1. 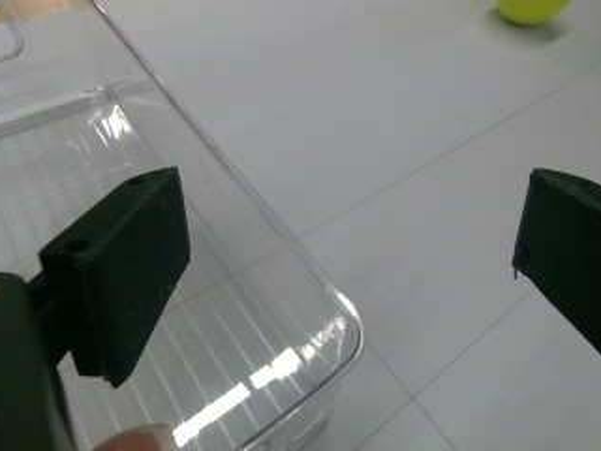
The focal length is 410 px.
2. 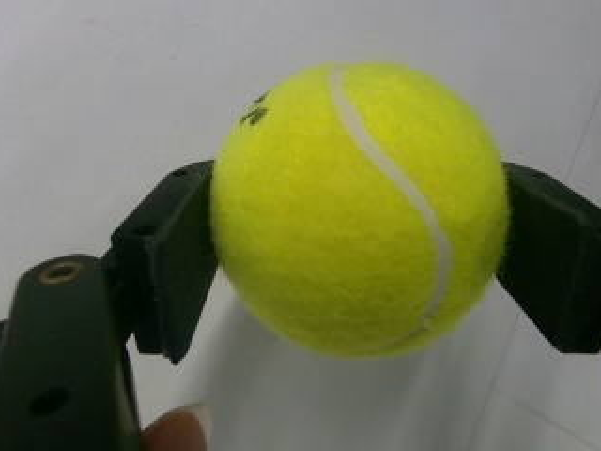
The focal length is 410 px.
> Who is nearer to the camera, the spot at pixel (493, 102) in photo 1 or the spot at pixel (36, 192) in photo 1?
The spot at pixel (36, 192) in photo 1.
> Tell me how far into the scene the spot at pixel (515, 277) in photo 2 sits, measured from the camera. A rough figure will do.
~0.09 metres.
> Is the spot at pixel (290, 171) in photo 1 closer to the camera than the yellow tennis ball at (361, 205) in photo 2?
No.
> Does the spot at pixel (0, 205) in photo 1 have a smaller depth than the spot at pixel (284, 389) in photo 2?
No.
